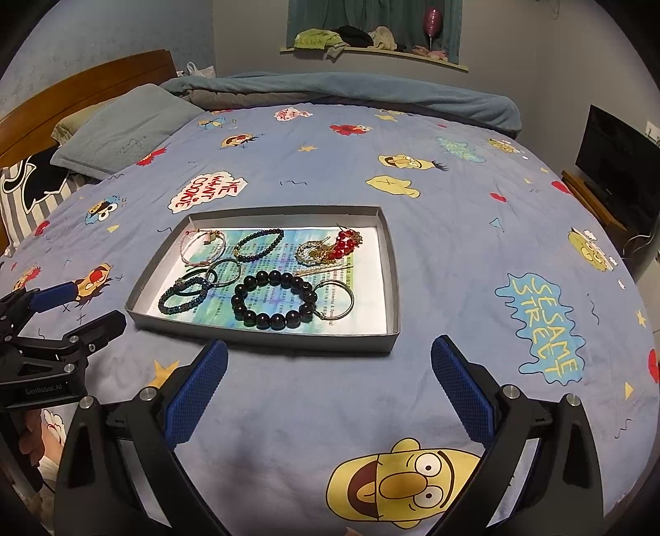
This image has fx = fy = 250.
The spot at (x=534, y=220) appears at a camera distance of 14 inches.
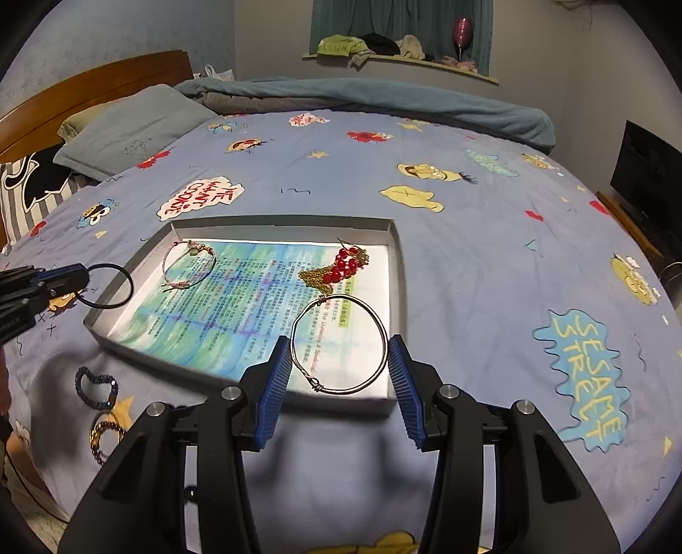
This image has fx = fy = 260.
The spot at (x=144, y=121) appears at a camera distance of 26 inches.
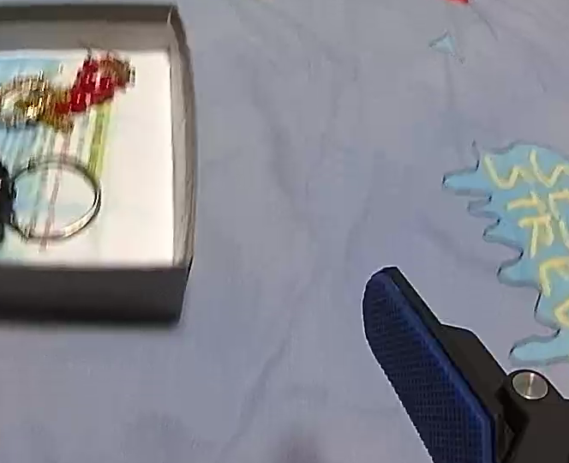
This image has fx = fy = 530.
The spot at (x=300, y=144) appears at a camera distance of 11 inches.
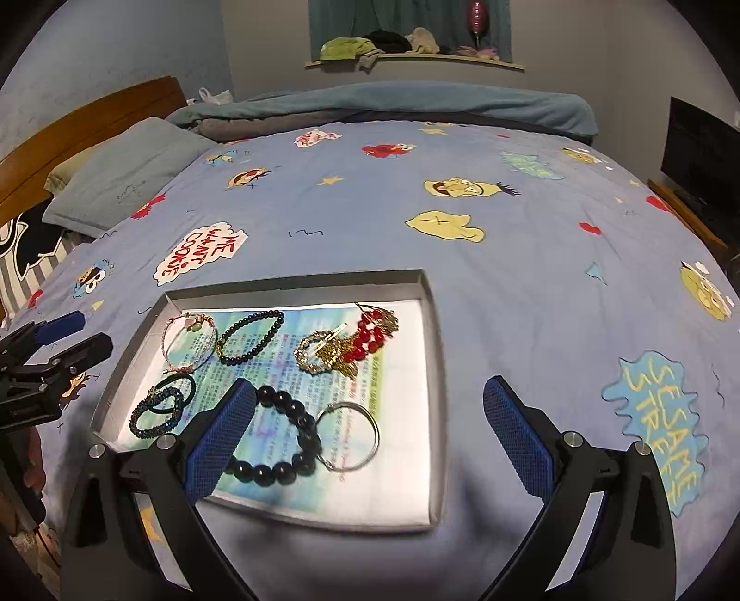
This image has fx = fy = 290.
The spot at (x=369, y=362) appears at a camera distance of 8 inches.
